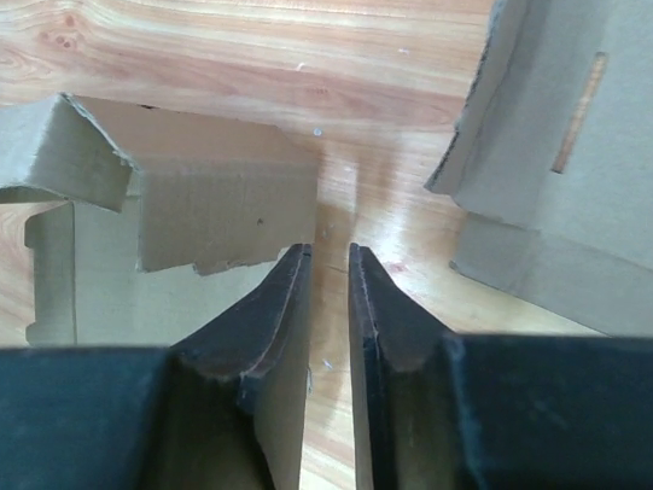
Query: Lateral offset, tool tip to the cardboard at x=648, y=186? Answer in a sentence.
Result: It comes to 10.5 centimetres to the right.
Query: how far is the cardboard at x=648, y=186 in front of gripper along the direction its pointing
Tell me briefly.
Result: 2.3 centimetres ahead.
